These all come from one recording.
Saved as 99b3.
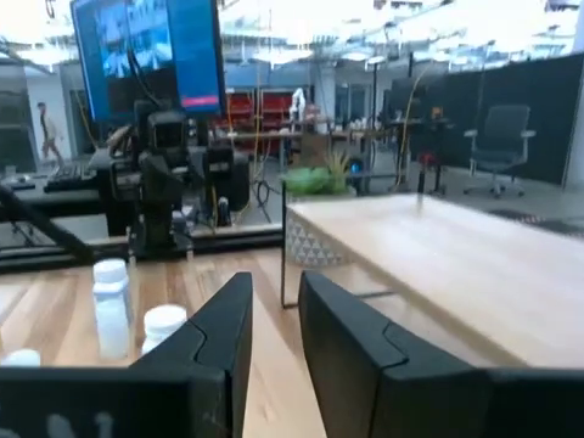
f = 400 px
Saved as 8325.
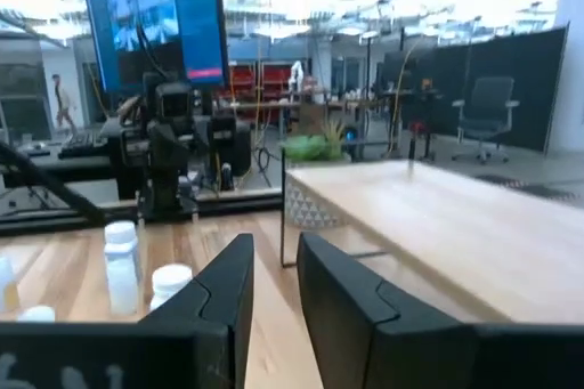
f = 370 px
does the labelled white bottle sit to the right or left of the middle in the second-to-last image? Left
